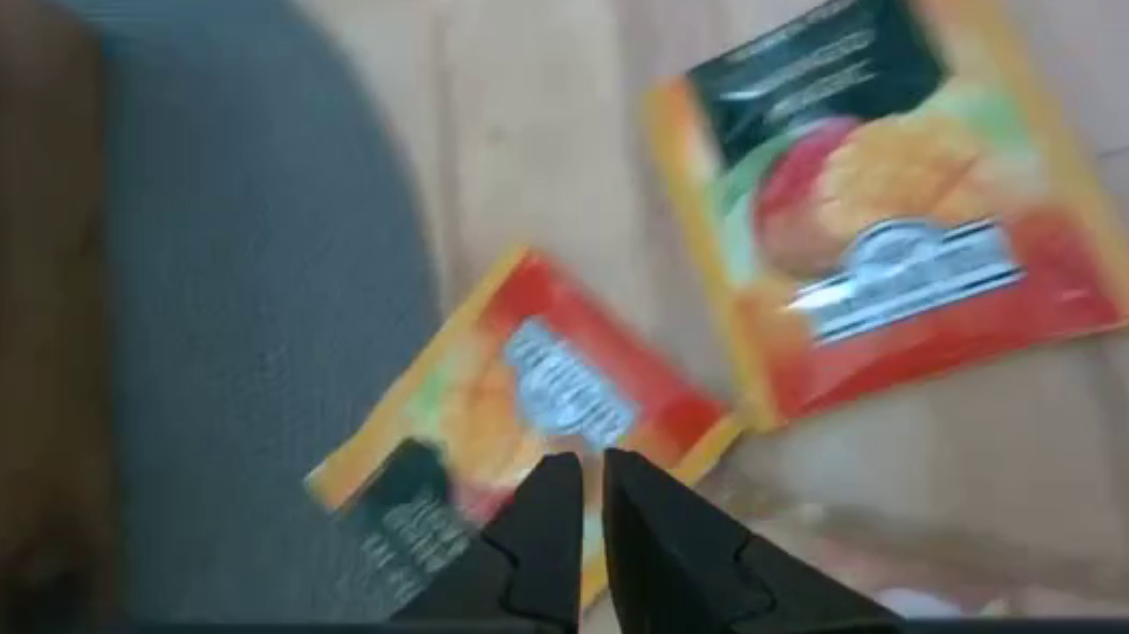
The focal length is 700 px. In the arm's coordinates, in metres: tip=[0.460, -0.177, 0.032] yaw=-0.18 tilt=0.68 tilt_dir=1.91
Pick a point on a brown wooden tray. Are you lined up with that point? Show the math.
Brown wooden tray: pixel (24, 320)
Going straight down, the gripper lands at: (631, 475)
Offset right in the image ≈ -0.169 m
Offset up in the image ≈ 0.046 m
Image right, in the arm's axes = (cos(yaw), sin(yaw)) = (cos(-0.18), sin(-0.18)) = (0.984, -0.179)
Image up, in the arm's axes = (-sin(yaw), cos(yaw)) = (0.179, 0.984)
Move = offset right × image right + offset up × image up = -0.169 × (0.984, -0.179) + 0.046 × (0.179, 0.984) = (-0.158, 0.076) m
Target = tip + move = (0.460, -0.177) + (-0.158, 0.076) = (0.302, -0.101) m
Distance to move = √((-0.158)² + 0.076²) = 0.175 m
Lined up (within 0.02 m)? 0.175 ≥ 0.02, so no
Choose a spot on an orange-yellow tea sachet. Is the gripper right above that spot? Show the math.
Orange-yellow tea sachet: pixel (515, 438)
Going straight down, the gripper lands at: (631, 475)
Offset right in the image ≈ -0.025 m
Offset up in the image ≈ 0.009 m
Image right, in the arm's axes = (cos(yaw), sin(yaw)) = (cos(-0.18), sin(-0.18)) = (0.984, -0.179)
Image up, in the arm's axes = (-sin(yaw), cos(yaw)) = (0.179, 0.984)
Move = offset right × image right + offset up × image up = -0.025 × (0.984, -0.179) + 0.009 × (0.179, 0.984) = (-0.023, 0.013) m
Target = tip + move = (0.460, -0.177) + (-0.023, 0.013) = (0.437, -0.164) m
Distance to move = √((-0.023)² + 0.013²) = 0.026 m
Lined up (within 0.02 m)? 0.026 ≥ 0.02, so no
